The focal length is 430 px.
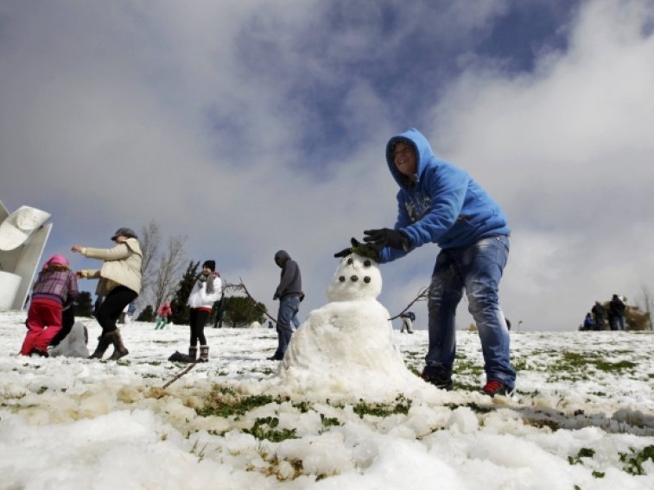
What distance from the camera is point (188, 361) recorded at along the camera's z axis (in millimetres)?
7723

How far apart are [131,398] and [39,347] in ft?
18.3

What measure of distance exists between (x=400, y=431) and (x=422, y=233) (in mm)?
2321

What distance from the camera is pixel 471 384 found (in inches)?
222

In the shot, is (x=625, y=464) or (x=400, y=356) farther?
(x=400, y=356)

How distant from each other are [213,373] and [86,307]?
48.2 metres

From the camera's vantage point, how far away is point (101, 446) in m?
1.62

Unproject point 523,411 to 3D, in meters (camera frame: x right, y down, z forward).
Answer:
(1.36, 1.15, 2.92)

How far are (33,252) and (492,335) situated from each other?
113 feet

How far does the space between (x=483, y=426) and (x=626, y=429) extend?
2.99ft

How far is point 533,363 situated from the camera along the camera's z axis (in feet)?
29.3

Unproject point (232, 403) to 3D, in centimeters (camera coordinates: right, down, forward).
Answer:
(-66, 112, 300)

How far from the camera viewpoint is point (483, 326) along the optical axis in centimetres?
431

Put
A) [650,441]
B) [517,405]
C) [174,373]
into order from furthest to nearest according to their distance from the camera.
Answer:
1. [174,373]
2. [517,405]
3. [650,441]

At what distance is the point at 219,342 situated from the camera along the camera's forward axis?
523 inches

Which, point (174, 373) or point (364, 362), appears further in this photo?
point (174, 373)

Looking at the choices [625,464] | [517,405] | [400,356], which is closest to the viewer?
[625,464]

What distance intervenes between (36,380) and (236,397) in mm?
1950

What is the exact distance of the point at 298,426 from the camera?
2.33 meters

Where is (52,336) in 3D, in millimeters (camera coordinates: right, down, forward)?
(-4591, 1526, 7165)

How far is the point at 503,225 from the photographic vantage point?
4646 mm

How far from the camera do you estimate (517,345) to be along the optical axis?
13528mm

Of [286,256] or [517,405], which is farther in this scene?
[286,256]
